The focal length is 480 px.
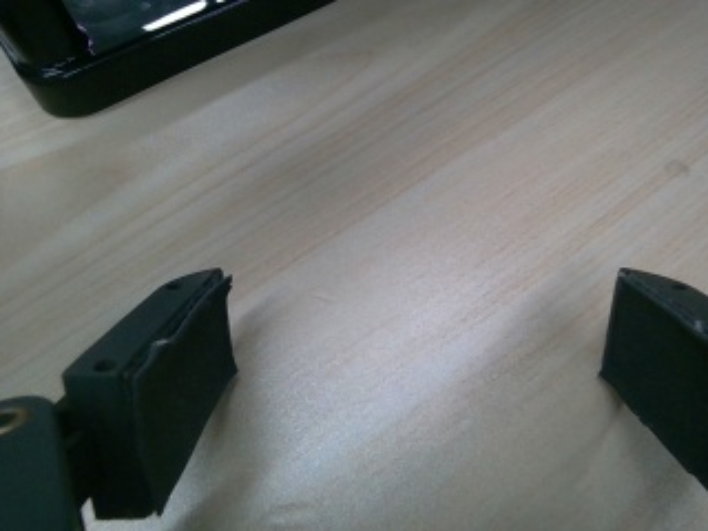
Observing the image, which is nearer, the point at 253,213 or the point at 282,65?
the point at 253,213

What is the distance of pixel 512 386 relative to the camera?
0.330ft

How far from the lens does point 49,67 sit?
13.0 centimetres

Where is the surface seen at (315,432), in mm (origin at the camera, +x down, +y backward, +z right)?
(34, -98, -8)

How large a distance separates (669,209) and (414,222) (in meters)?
0.066

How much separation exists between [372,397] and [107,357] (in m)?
0.054

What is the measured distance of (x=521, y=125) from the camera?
5.30 inches

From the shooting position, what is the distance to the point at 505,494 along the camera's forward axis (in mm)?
91

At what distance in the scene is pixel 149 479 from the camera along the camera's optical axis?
0.064m

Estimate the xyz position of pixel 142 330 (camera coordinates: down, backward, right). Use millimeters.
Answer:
(9, -70, -30)

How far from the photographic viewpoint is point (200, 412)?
0.079 meters

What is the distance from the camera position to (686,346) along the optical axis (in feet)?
0.220

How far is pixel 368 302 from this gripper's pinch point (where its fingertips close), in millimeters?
10

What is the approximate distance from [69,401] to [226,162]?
0.082 m

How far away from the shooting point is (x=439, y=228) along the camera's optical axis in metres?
0.119

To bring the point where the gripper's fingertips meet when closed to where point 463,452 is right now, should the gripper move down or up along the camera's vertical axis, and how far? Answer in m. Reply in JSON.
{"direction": "down", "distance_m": 0.030}

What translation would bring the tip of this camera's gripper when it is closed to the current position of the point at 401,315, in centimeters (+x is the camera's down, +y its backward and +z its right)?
(0.4, 0.4, -0.3)

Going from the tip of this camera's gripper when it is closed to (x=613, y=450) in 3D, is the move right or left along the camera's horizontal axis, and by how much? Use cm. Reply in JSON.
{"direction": "right", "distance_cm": 3.9}

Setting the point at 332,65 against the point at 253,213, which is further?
the point at 332,65

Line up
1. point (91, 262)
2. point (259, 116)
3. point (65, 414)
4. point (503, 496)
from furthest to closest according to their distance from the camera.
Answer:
point (259, 116), point (91, 262), point (503, 496), point (65, 414)

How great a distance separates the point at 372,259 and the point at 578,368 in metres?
0.052

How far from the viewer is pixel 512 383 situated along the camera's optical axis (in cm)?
10.1

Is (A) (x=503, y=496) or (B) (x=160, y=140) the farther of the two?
(B) (x=160, y=140)

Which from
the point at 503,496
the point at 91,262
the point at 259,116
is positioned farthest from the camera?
the point at 259,116

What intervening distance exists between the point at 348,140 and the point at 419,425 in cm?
7.8

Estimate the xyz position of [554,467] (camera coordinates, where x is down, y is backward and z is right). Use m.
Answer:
(0.040, -0.093, 0.040)

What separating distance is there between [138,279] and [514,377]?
8.9cm
